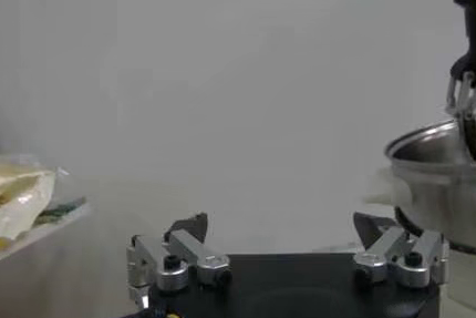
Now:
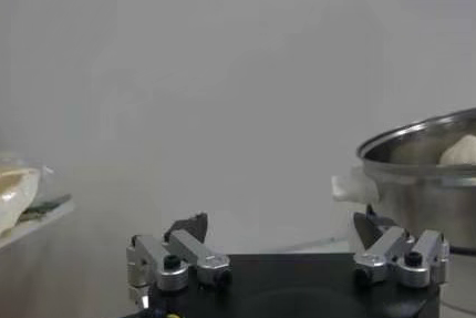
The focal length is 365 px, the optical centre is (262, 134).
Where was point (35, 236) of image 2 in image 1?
[52, 239]
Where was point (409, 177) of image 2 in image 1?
[443, 177]
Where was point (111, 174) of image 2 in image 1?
[125, 175]
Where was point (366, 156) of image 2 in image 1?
[395, 156]
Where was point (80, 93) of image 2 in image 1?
[94, 94]
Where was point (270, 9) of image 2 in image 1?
[286, 6]
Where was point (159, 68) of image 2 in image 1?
[174, 67]
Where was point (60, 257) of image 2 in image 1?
[75, 259]
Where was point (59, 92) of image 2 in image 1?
[73, 93]
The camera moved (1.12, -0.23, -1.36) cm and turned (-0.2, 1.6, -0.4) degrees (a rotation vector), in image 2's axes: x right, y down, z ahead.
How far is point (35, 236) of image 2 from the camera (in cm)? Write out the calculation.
Same point in image 1: (52, 239)
Lens distortion: small
Corrected for the turn = (52, 239) rotated by (0.2, -1.6, 0.4) degrees = (38, 238)
Disparity in x = 38 - 35 = 3 px, too small to triangulate
Depth by eye: about 75.5 cm
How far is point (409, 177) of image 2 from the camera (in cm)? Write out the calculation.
Same point in image 1: (443, 177)
Lens distortion: small
Corrected for the turn = (443, 177) rotated by (0.2, -1.6, 0.4) degrees = (430, 176)
Disparity in x = 430 - 409 = 21 px
Pixels from centre = 430 - 262 = 168 px
Depth = (focal length * move right - pixels from centre * move ahead) / disparity = (365 * 1.12 - 168 * (-1.36)) / 21 = (408.8 - (-228.48)) / 21 = 637.28 / 21 = 30.3 cm
